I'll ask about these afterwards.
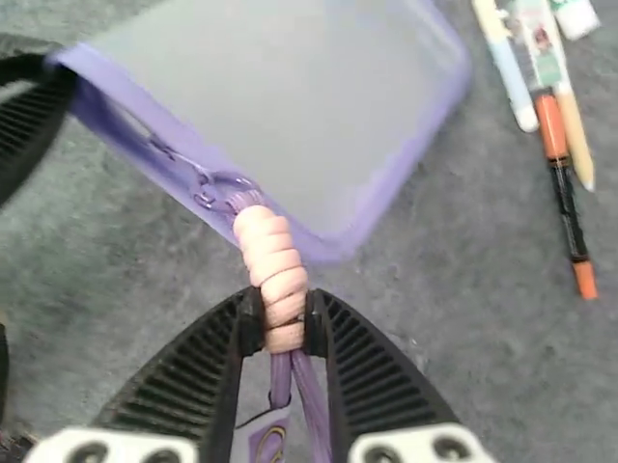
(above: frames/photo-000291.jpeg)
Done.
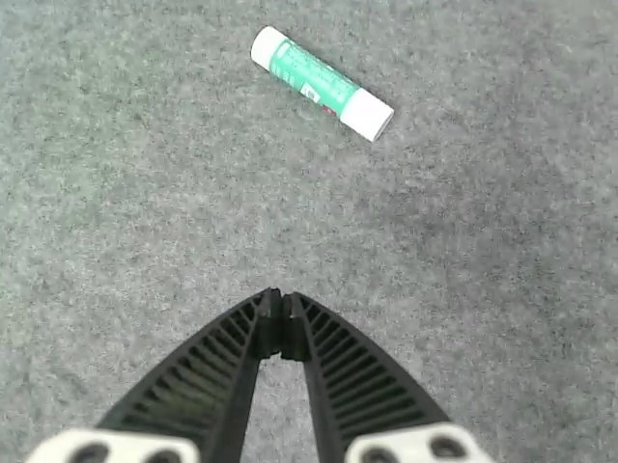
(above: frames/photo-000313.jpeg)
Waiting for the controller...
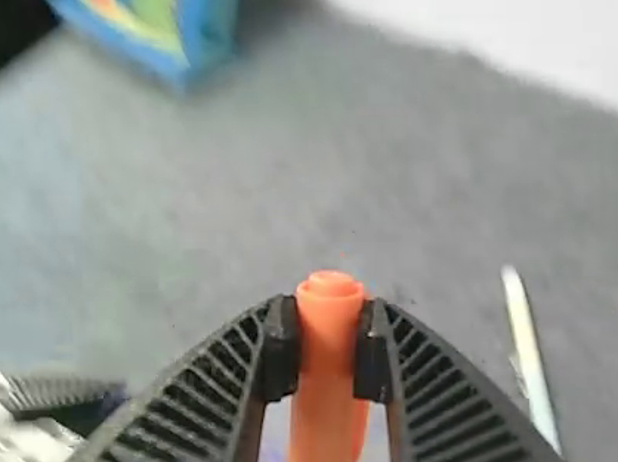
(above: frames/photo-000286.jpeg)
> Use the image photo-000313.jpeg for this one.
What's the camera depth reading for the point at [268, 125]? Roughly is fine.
Approx. 25cm.
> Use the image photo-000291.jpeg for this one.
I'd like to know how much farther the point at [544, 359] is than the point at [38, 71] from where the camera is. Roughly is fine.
Approx. 13cm.
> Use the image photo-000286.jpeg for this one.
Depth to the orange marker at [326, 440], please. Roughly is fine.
Approx. 14cm.
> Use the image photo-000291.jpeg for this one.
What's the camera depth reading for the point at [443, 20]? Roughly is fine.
Approx. 29cm.
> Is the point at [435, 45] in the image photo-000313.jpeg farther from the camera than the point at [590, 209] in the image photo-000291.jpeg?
Nope.
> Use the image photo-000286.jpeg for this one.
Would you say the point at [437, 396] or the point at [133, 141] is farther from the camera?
The point at [133, 141].
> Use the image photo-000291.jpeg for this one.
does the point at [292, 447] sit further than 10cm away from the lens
Yep.
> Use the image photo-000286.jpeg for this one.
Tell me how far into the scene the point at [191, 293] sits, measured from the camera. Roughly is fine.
Approx. 52cm.
